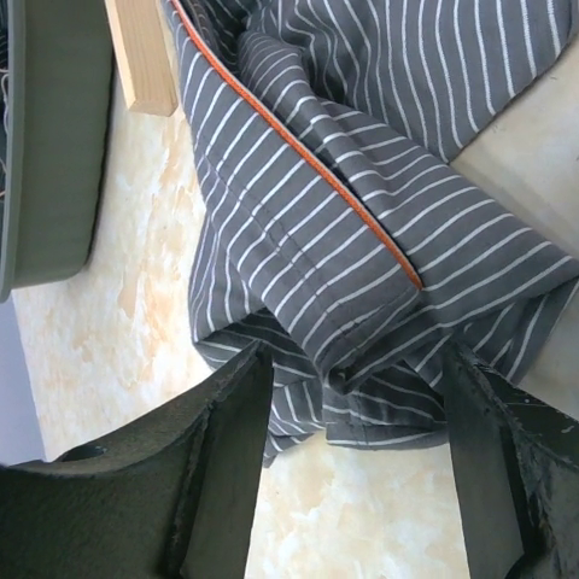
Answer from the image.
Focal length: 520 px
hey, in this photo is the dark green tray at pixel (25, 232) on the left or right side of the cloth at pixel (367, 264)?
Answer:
left
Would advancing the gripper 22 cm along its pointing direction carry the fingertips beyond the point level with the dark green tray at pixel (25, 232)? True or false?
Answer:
True
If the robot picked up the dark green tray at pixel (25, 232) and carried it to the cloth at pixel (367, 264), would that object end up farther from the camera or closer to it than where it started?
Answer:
closer
